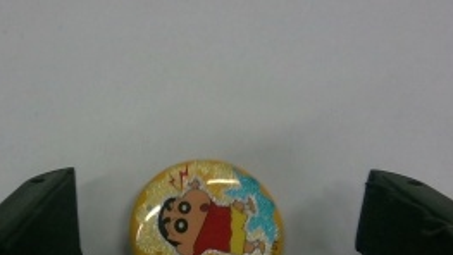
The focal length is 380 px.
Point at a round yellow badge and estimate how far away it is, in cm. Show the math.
Location: (205, 216)
Endpoints: (131, 233), (281, 233)
Span in the image = 281 - 131 = 150 px
True span ~ 4.4 cm
Distance from the camera = focal length * true span / span in the image = 380 * 4.4 / 150 = 11.1 cm
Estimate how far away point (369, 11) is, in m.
0.152
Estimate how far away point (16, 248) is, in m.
0.068
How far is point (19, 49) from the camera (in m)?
0.153
